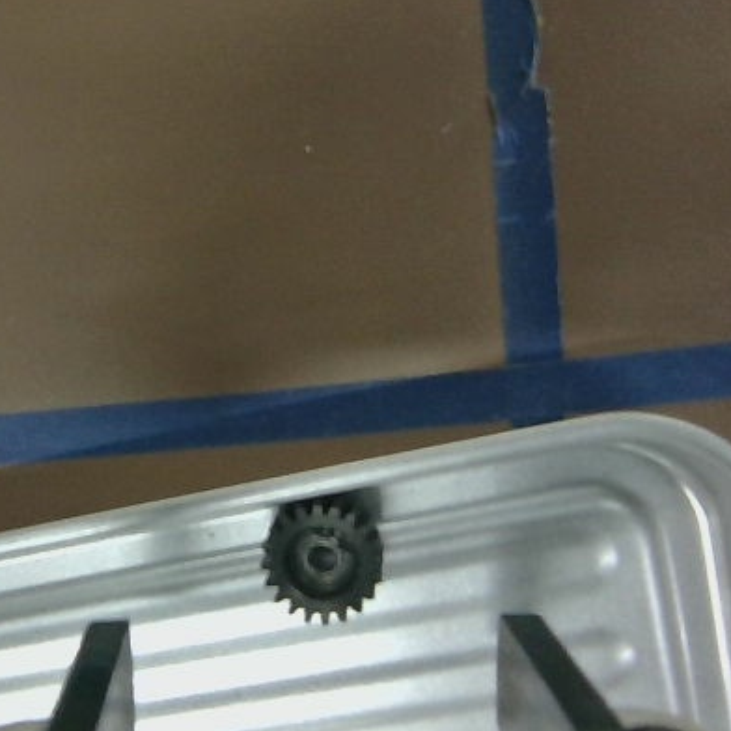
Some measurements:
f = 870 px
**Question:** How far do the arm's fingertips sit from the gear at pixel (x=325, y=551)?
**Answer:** Around 2 centimetres to the gear at pixel (x=325, y=551).

